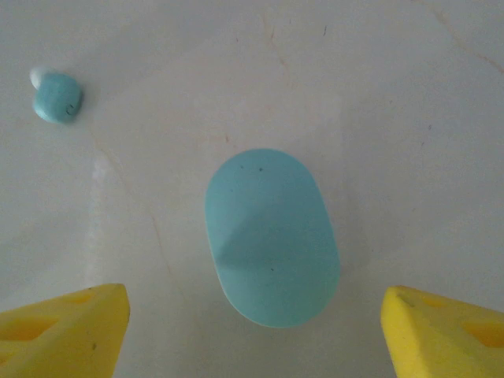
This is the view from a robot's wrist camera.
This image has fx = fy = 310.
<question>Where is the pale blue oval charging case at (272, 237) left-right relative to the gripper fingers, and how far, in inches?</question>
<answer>right 0.2 in</answer>
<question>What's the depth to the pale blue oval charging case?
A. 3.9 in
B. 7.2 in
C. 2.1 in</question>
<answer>A.</answer>
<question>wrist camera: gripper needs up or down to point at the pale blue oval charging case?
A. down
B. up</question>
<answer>B.</answer>
